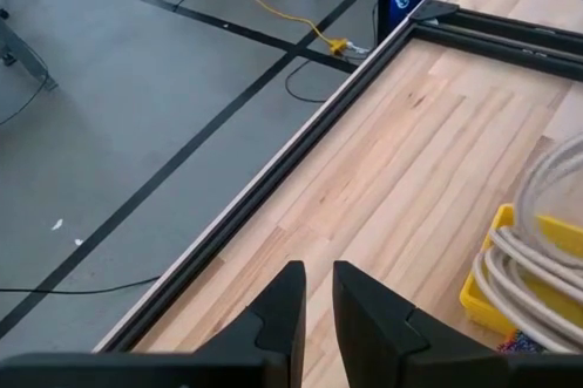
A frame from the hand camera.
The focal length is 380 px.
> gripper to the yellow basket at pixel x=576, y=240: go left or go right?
Right.
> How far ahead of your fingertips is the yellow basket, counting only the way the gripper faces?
0.225 m.
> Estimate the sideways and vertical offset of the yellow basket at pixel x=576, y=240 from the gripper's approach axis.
0.259 m to the right and 0.087 m down.
